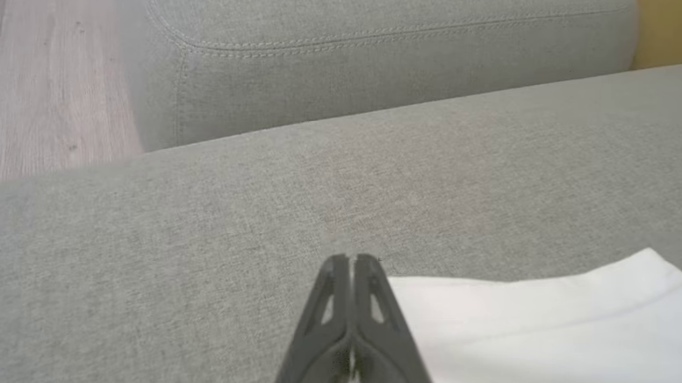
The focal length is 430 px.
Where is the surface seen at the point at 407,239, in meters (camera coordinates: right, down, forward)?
(0.031, 0.023, 0.201)

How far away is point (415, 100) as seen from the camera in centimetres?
41.7

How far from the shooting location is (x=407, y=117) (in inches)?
10.90

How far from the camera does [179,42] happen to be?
1.182ft

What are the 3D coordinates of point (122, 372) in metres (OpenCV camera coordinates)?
(-0.082, 0.068, 0.155)

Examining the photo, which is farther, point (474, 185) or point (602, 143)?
point (602, 143)

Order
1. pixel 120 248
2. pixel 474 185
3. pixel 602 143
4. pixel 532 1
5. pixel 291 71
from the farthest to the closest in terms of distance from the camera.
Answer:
pixel 532 1, pixel 291 71, pixel 602 143, pixel 474 185, pixel 120 248

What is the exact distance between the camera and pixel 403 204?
0.710 ft

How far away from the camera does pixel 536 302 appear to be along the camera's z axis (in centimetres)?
17.4

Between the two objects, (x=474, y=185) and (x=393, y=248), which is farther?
(x=474, y=185)

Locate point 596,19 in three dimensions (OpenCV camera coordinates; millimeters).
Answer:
(274, -185, 465)

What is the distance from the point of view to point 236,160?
9.52 inches

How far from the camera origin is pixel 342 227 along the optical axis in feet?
0.670

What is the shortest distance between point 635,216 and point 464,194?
0.300ft

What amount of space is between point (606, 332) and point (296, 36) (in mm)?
308

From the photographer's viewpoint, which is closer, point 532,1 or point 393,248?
point 393,248

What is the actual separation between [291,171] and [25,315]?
0.440 feet

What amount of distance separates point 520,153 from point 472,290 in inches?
4.22

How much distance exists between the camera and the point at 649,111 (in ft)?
0.957

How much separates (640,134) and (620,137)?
0.053 ft

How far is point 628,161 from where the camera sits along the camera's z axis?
0.251 m

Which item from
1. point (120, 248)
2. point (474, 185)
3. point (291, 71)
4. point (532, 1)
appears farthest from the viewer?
point (532, 1)

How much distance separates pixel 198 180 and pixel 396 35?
24.2 centimetres
